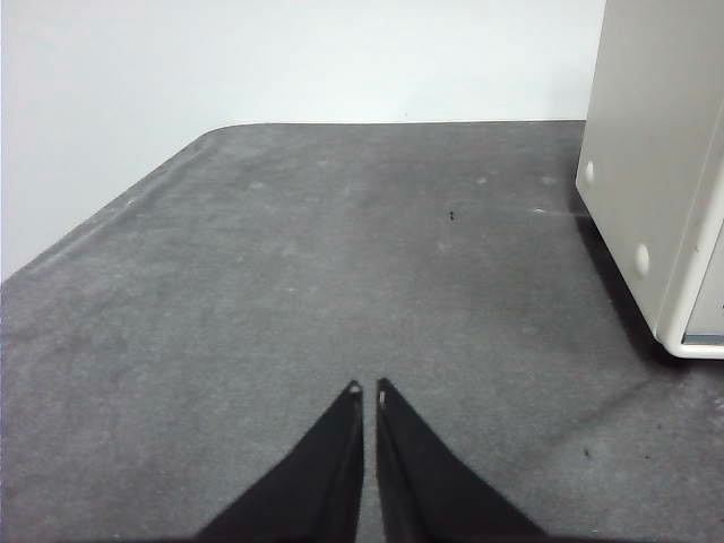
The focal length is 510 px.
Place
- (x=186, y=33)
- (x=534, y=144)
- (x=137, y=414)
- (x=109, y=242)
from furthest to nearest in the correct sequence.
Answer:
(x=186, y=33), (x=534, y=144), (x=109, y=242), (x=137, y=414)

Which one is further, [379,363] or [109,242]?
[109,242]

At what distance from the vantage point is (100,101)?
28.35 inches

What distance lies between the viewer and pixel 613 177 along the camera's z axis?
13.23 inches

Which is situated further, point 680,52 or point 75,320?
point 75,320

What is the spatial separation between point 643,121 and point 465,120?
41.4 centimetres

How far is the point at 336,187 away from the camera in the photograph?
531 millimetres

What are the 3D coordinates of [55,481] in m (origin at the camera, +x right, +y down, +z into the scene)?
(-0.151, 0.101, 0.248)

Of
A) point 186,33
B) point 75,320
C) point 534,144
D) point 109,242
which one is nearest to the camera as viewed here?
point 75,320

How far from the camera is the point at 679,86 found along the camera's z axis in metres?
0.24

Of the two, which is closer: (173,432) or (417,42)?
(173,432)

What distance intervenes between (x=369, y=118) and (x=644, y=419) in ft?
1.77

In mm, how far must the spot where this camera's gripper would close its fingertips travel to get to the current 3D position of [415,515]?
64

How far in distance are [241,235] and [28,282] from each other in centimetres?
16.6

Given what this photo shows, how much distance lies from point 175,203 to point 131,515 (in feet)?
1.15

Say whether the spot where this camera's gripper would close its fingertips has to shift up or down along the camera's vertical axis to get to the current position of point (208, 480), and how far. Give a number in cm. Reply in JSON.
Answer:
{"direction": "down", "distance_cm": 7.1}

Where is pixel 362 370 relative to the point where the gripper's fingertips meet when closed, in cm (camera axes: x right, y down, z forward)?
(-0.5, 3.1, 16.7)

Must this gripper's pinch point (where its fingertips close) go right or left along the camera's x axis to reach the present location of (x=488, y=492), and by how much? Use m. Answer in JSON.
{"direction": "right", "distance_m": 0.017}

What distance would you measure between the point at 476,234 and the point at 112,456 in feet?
1.00

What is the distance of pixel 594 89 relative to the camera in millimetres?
381

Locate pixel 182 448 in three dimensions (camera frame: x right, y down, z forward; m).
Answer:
(-0.095, 0.089, 0.260)

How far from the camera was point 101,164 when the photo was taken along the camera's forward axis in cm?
77.2

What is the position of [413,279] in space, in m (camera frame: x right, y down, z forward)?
(0.032, 0.006, 0.378)

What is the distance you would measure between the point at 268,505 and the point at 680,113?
0.842 ft

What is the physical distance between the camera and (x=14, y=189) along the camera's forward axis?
2.648 feet

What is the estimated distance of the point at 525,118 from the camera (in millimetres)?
675

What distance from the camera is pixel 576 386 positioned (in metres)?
0.28
